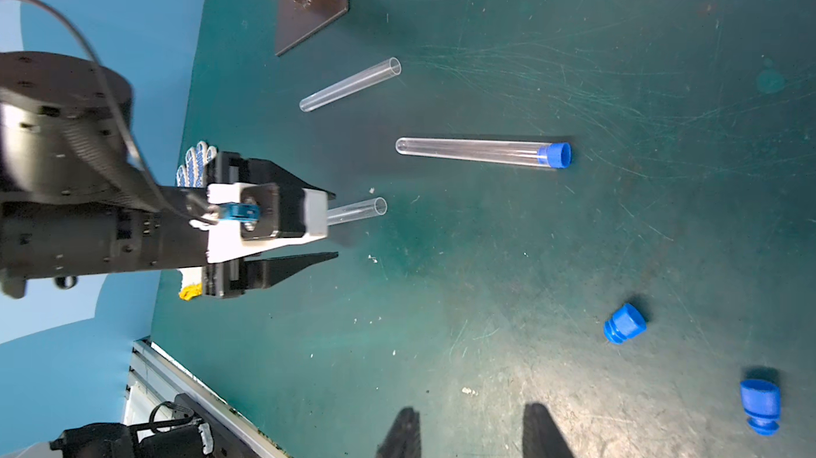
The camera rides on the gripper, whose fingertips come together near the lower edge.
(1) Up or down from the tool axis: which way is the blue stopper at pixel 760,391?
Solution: down
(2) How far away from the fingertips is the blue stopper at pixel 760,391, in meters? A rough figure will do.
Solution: 0.17
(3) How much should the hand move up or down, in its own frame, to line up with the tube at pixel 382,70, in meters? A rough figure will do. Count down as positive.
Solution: -0.03
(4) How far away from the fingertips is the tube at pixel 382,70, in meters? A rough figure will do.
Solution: 0.34
